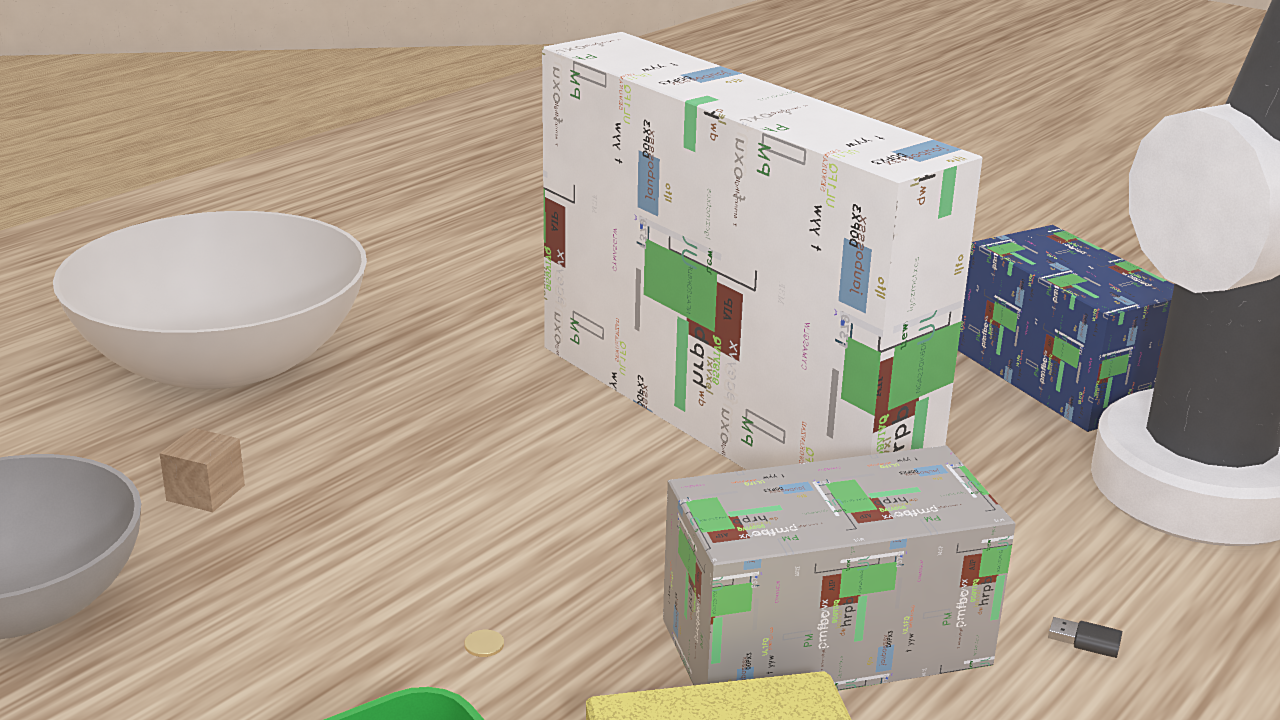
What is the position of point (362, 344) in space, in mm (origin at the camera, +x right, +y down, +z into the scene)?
(-177, -10, 969)

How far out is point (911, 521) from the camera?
65.4 cm

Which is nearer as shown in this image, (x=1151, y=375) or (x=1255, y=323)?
(x=1255, y=323)

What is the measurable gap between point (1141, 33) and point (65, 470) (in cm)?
133.3

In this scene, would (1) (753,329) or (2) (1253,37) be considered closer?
(1) (753,329)

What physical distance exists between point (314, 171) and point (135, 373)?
39.6 cm

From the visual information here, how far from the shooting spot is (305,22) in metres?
4.044

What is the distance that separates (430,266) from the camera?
3.546 feet

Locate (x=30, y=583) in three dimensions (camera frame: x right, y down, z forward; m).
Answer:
(-0.291, 0.107, 0.726)

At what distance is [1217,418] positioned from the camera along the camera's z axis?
2.542 feet

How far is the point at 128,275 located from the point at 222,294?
6.0 cm

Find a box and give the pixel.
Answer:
[1063, 320]

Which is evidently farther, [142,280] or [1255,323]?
[142,280]

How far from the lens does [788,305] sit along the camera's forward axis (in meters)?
0.774

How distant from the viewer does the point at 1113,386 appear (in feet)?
2.886

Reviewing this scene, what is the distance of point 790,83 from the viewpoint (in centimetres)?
149.8

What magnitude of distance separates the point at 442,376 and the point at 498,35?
333.9 cm

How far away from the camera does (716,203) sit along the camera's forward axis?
2.613 ft
